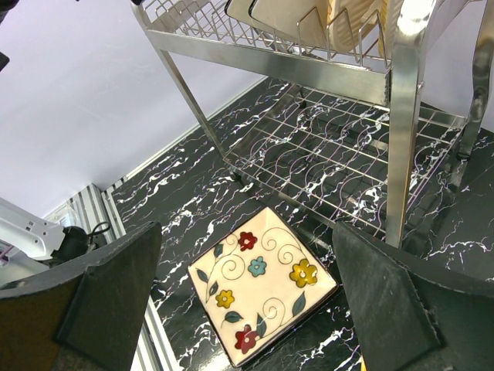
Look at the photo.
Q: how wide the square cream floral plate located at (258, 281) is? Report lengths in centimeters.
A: about 20.3 cm
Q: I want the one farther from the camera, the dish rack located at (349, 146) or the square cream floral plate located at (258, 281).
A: the dish rack
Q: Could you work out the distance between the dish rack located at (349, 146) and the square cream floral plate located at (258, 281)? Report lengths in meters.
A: about 0.342 m
